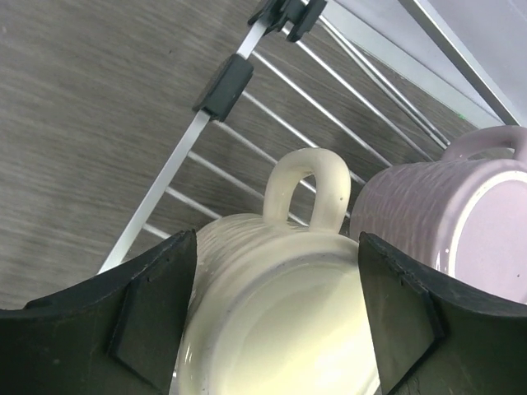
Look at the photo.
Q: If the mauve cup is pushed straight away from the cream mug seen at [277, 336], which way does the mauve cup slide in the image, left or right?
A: right
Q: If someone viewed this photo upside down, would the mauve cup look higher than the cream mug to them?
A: no
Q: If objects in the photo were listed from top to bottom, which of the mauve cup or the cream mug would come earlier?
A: the mauve cup
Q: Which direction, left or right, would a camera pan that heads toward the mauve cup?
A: right
